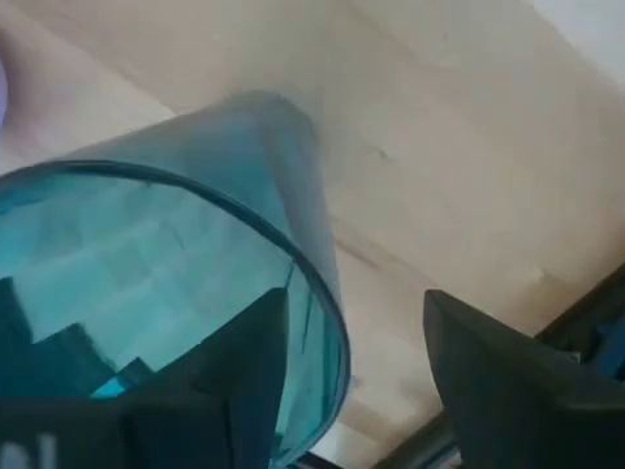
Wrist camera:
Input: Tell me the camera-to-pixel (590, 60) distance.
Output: 0.199 m
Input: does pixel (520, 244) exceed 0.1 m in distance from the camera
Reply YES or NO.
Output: YES
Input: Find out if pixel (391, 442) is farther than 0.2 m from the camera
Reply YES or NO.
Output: YES
